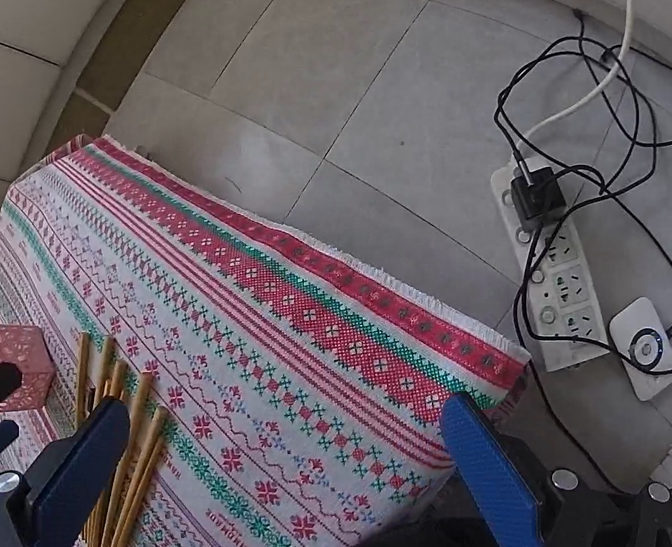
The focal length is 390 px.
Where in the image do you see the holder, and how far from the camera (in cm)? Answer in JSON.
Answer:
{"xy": [15, 346], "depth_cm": 28.8}

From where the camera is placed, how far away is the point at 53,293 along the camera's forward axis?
1.062ft

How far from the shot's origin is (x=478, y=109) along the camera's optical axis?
0.42 m

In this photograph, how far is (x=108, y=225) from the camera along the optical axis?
0.920ft

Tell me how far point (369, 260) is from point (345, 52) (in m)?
0.31

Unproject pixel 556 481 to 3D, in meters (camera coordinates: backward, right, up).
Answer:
(-0.067, 0.051, -0.044)

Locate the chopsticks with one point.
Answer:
(129, 454)

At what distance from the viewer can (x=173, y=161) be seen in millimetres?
648

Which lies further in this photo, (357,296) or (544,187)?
(544,187)

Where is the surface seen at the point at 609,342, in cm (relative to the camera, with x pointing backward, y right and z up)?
(-32.5, 28.6, -6.5)

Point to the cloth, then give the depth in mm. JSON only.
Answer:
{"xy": [293, 379], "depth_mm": 186}

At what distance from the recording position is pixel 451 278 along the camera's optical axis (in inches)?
16.52

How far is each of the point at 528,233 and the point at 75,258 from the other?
0.44 metres

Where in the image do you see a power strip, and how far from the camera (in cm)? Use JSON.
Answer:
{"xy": [546, 266], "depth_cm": 34.5}

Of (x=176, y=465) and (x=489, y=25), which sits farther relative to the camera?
(x=489, y=25)

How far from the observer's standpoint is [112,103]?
2.612 ft

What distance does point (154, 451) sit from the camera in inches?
8.98

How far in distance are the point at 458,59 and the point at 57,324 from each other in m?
0.56

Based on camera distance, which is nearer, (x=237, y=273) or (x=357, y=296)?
(x=357, y=296)

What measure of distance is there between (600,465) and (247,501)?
1.201 feet

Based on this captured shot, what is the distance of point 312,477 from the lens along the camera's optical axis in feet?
0.58
